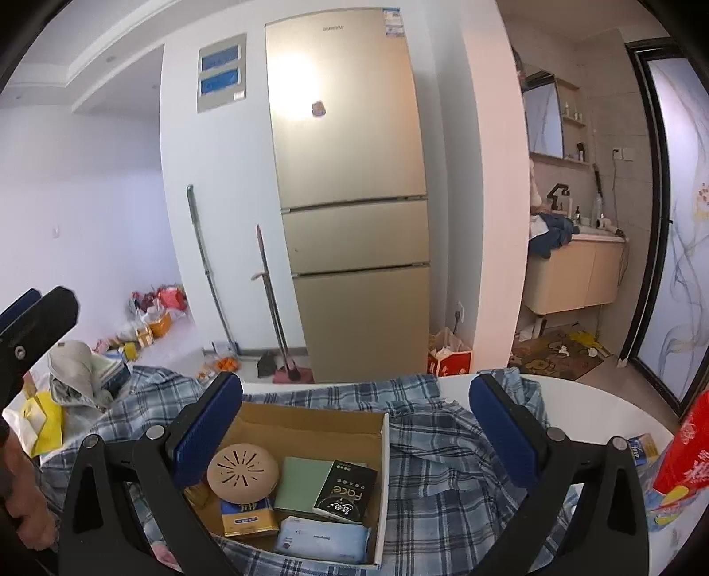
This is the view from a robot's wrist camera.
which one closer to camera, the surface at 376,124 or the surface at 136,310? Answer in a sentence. The surface at 376,124 is nearer the lens.
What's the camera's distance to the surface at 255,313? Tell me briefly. About 167.4 cm from the camera.
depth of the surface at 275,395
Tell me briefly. 39.7 cm or so.
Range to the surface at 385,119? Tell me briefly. Estimated at 79.1 cm.
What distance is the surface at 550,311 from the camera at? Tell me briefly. 114.3 cm from the camera.
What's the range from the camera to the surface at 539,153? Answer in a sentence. That's 118.5 cm.
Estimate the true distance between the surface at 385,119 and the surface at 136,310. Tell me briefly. roughly 281.7 cm
